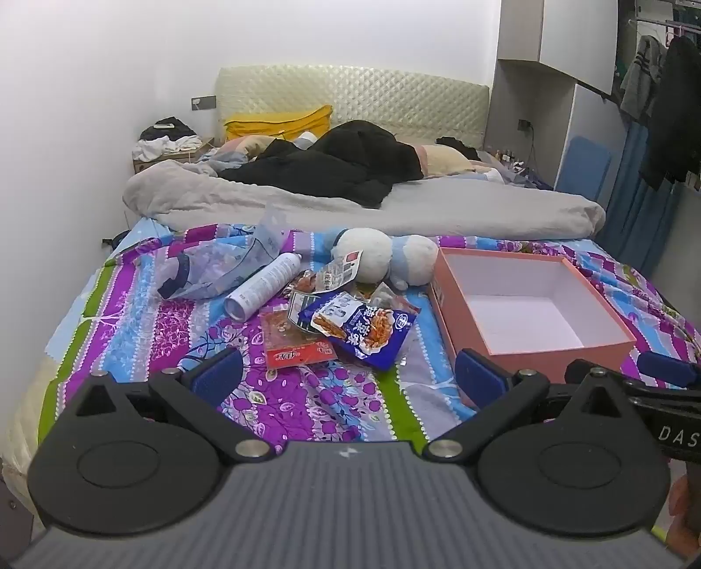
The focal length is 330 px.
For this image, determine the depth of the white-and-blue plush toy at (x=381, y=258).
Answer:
Approximately 68.3 centimetres
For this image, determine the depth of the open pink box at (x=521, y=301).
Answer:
Approximately 70.3 centimetres
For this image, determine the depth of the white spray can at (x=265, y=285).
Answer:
Approximately 63.0 centimetres
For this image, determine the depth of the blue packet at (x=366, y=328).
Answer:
Approximately 53.9 centimetres
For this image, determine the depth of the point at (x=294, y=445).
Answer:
Approximately 6.0 centimetres
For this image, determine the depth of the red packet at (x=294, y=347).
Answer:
Approximately 51.7 centimetres
